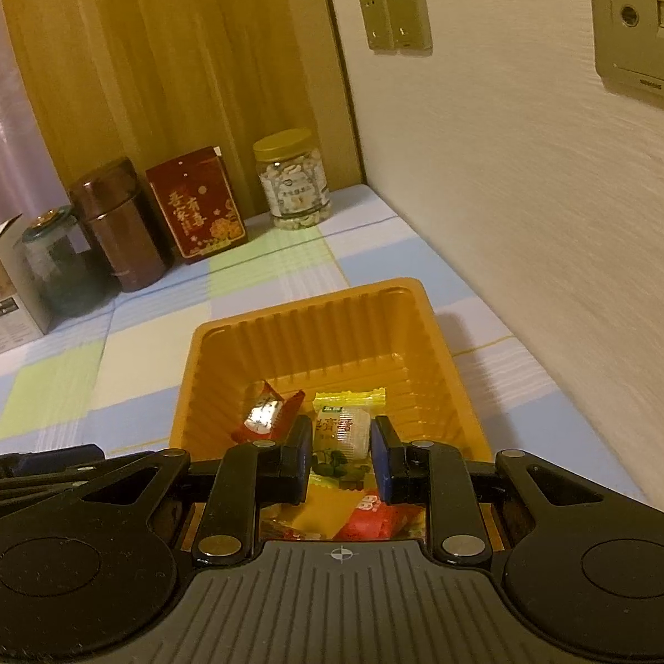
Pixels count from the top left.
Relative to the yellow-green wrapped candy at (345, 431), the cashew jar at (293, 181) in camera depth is farther.
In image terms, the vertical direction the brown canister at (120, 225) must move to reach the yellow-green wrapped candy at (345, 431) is down.
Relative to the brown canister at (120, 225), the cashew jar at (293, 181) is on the right in the image.
